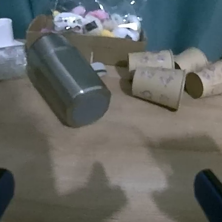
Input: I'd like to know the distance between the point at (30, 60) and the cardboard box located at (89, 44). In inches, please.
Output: 5.6 in
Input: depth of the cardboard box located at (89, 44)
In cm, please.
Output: 43.3 cm
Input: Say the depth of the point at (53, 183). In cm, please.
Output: 22.8 cm
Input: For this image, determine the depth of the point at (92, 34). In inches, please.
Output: 16.8 in
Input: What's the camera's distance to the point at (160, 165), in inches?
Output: 10.5 in
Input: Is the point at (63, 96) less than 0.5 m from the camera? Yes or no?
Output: yes
